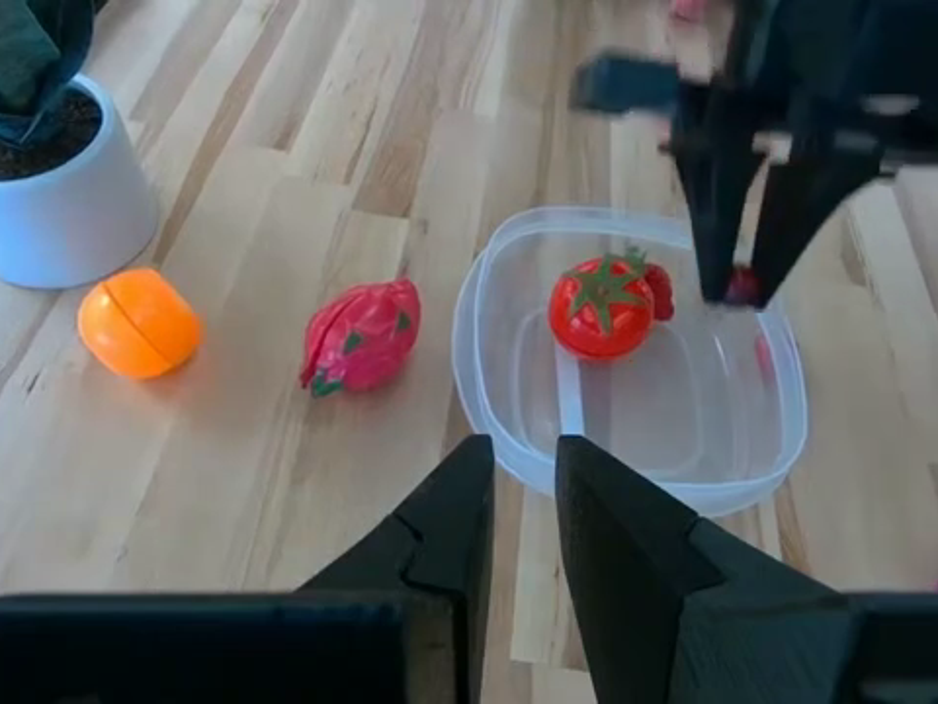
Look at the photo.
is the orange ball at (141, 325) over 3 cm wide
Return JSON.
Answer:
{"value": true}
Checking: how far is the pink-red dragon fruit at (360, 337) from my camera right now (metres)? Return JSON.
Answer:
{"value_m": 0.301}
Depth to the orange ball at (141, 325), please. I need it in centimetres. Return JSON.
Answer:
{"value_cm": 29.0}
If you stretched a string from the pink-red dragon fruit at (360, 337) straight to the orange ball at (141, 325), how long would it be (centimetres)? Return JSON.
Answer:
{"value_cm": 10.0}
